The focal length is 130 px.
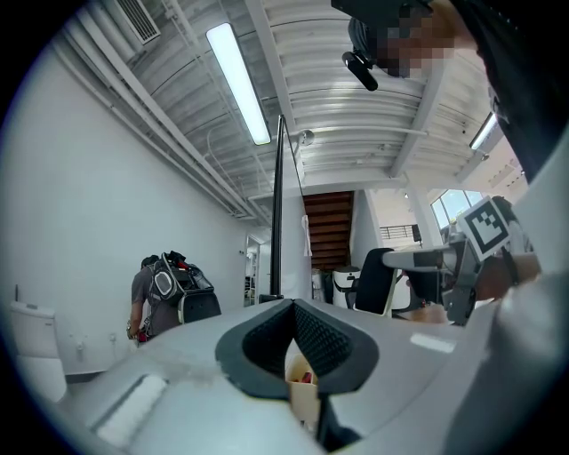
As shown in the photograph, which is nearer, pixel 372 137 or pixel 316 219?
pixel 372 137

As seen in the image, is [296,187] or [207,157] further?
[207,157]

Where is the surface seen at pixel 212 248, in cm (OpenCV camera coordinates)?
(-145.3, 36.9, 237.3)

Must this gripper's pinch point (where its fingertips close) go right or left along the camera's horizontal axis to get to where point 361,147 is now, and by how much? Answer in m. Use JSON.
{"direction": "right", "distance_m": 1.085}

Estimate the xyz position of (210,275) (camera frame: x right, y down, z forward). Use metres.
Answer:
(-1.445, 0.876, 2.236)

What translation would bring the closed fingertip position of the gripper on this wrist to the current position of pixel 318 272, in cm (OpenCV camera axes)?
(63.8, 83.8, 254.5)

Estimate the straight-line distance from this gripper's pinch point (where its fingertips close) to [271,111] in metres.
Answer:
1.84

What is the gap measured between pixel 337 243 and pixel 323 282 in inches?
42.83

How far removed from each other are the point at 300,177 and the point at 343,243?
6.886ft

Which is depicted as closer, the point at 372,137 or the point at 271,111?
the point at 271,111

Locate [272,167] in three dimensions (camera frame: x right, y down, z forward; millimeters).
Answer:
(-252, -1049, 2138)

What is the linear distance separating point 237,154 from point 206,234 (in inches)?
59.46

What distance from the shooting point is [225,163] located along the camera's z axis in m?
2.00

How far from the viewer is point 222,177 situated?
2.23m

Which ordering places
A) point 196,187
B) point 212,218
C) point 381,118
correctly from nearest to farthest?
point 381,118
point 196,187
point 212,218

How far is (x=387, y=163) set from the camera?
6.114 ft

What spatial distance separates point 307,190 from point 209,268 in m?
2.29

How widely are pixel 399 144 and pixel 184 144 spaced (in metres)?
2.99

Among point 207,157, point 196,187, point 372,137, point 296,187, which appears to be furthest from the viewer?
point 196,187

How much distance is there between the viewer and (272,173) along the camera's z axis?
227.5cm

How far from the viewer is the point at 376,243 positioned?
6.153ft

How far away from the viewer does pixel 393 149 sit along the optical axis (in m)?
1.61

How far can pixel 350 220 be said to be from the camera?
109.34 inches

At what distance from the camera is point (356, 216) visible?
271.0 centimetres

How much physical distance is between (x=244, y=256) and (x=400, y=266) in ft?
12.03

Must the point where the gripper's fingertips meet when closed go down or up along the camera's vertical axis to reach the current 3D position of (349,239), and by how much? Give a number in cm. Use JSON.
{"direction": "down", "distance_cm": 19.8}

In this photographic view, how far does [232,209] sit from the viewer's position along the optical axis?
9.476ft
